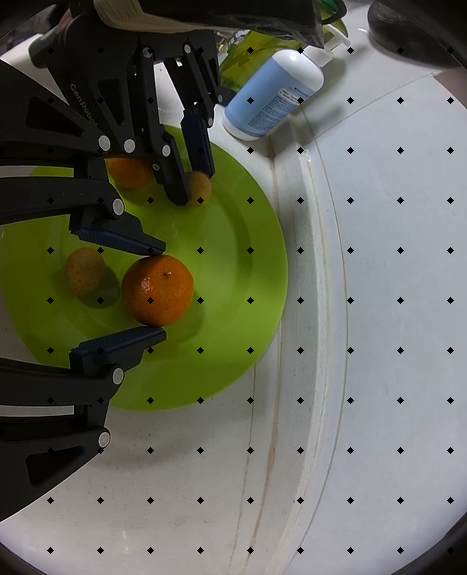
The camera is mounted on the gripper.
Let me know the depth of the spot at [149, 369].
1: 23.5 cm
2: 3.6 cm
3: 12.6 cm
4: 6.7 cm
3: 12.6 cm
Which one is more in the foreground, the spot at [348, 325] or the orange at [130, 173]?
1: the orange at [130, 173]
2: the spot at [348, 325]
1: the orange at [130, 173]
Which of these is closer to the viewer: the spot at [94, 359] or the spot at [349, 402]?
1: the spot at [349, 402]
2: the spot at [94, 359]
2: the spot at [94, 359]
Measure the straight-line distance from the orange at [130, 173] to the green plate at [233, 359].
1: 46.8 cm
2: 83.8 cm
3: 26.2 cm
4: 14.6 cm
4: 14.6 cm
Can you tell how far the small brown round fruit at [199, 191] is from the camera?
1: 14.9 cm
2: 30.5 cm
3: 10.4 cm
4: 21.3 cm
1: 14.9 cm
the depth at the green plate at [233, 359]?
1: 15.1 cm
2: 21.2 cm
1: 15.1 cm
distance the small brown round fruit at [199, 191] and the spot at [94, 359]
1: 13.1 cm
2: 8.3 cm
1: 13.1 cm
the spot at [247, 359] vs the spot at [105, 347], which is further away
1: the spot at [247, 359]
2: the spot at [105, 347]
1: the spot at [247, 359]
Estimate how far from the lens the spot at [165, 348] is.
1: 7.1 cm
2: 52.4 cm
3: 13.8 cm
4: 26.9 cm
3: 13.8 cm
